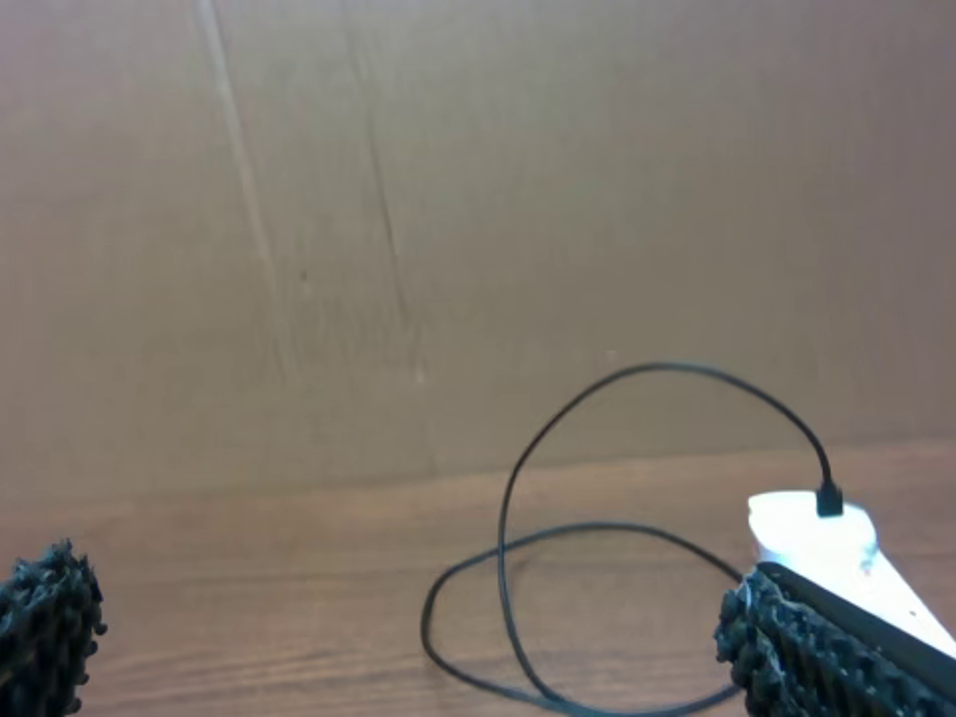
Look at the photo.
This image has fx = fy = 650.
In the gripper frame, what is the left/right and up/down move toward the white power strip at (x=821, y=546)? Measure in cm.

24.2 centimeters to the right and 20.3 centimeters down.

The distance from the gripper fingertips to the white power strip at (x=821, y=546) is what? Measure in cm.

39.9 centimeters.

